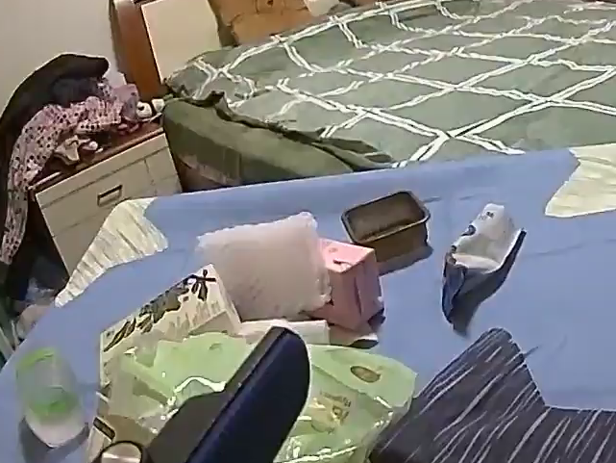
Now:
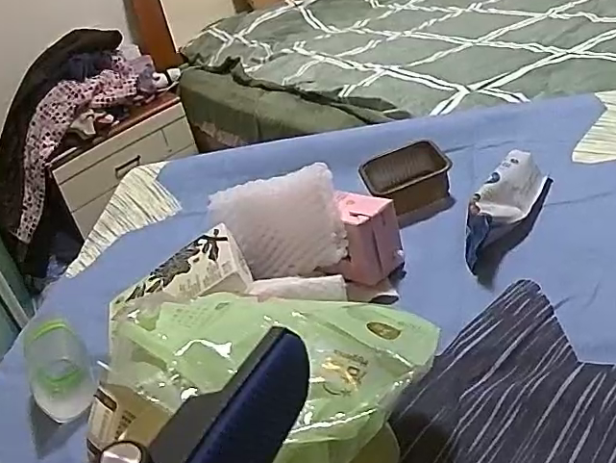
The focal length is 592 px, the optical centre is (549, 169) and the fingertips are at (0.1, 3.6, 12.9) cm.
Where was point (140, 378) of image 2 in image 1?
[140, 411]
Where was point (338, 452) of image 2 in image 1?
out of view
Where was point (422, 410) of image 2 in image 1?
[399, 448]
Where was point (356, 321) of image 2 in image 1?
[338, 364]
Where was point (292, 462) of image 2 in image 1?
out of view
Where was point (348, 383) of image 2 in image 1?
[332, 421]
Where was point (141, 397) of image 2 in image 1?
[143, 428]
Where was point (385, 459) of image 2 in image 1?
out of view
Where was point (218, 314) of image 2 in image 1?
[212, 354]
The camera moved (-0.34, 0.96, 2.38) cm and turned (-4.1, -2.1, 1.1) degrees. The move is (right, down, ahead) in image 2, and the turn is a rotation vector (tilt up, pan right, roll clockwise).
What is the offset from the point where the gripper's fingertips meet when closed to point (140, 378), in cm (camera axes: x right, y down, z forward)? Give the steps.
Match in image 1: (140, 411)
Lens distortion: too large to triangulate
Depth ≈ 19.3 cm
Right of the camera ≈ -17.2 cm
Down from the camera ≈ 8.8 cm
From the fingertips = (right, down, depth) − fingertips = (-17.2, 8.8, 19.3) − (0.1, 3.6, 12.9) = (-17.3, 5.2, 6.4) cm
Would closing now pinch that exact spot? no
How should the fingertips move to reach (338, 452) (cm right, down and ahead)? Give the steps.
Match in image 1: out of view, so can't triangulate
Depth ≈ 19.8 cm
Right of the camera ≈ -8.1 cm
Down from the camera ≈ 10.9 cm
From the fingertips = (right, down, depth) − fingertips = (-8.1, 10.9, 19.8) − (0.1, 3.6, 12.9) = (-8.2, 7.3, 6.9) cm
Would closing now pinch that exact spot? no
